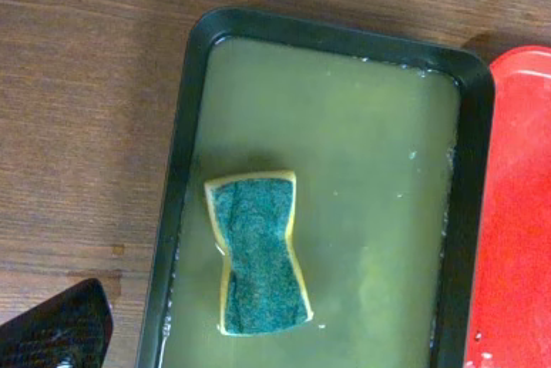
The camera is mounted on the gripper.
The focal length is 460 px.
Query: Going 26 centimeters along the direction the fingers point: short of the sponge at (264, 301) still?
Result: no
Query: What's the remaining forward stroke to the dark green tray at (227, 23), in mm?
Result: Roughly 213 millimeters.
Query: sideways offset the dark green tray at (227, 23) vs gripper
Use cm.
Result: 6.9 centimeters to the left, approximately.
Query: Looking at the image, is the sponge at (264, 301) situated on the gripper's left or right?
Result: I'd say left.
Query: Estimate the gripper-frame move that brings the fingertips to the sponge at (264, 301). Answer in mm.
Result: Move the gripper 44 millimeters to the left, 130 millimeters down and 128 millimeters forward.
